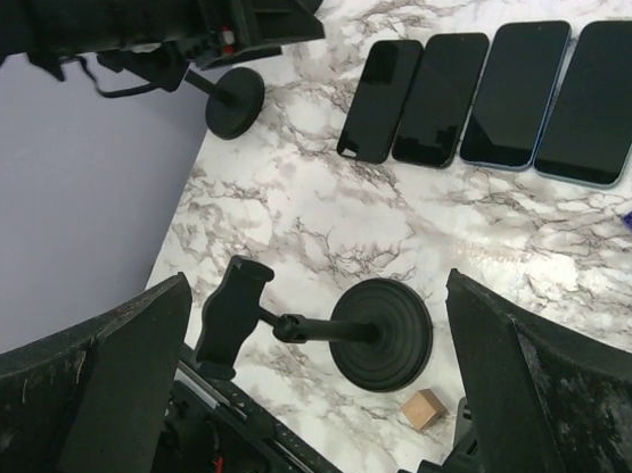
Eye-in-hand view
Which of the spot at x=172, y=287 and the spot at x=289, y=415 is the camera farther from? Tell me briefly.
Farther: the spot at x=289, y=415
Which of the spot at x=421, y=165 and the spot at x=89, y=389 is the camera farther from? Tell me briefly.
Farther: the spot at x=421, y=165
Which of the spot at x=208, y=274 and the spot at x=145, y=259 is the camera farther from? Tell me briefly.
Farther: the spot at x=145, y=259
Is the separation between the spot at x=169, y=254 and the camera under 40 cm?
nope
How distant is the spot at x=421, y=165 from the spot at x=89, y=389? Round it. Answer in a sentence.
My estimate is 42 cm.
